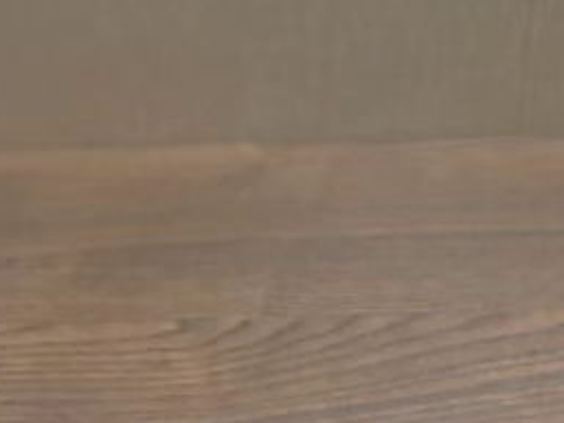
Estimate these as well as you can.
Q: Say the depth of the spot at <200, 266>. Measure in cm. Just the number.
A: 45.9
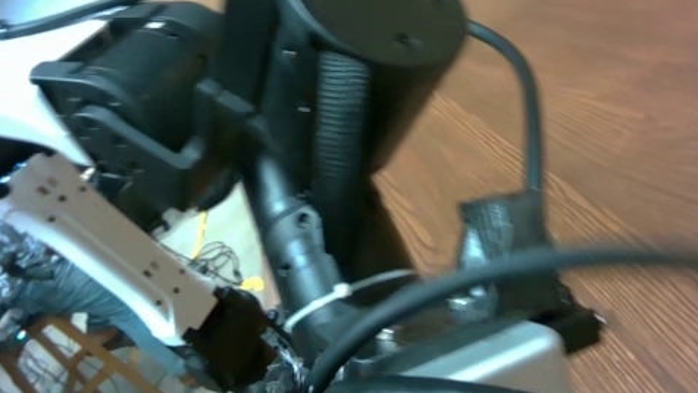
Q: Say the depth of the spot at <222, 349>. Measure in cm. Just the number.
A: 43.3
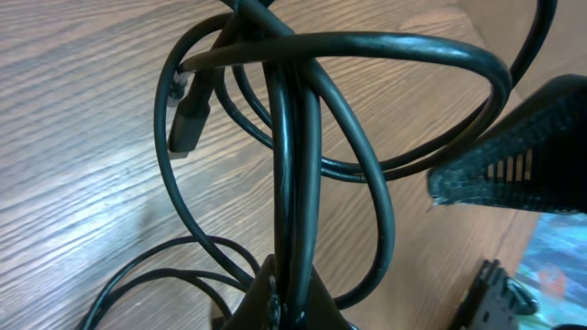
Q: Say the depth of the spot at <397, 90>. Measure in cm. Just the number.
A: 44.9
